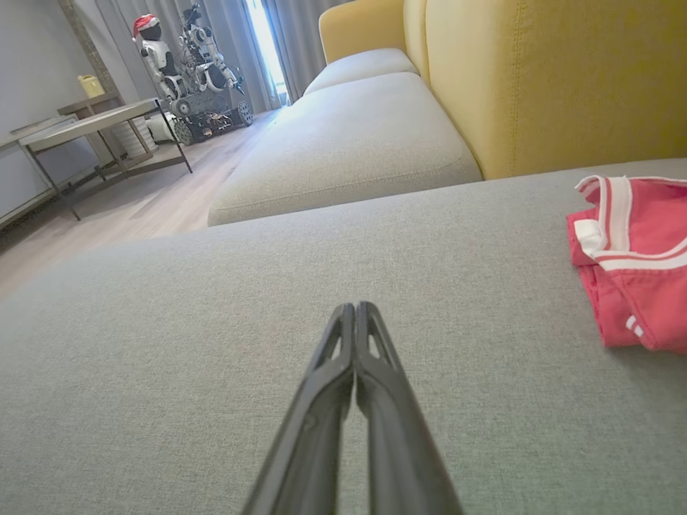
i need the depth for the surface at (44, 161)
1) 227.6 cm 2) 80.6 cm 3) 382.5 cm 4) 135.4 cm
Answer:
1
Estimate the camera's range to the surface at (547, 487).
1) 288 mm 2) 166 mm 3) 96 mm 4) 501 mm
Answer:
2
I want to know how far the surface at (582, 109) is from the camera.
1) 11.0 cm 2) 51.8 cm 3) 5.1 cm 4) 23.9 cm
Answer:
2
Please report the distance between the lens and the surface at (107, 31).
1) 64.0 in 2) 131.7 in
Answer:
2
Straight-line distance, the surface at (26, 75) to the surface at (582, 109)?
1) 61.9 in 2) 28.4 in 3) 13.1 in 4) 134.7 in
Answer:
4
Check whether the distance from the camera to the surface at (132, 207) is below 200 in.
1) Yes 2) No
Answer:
1
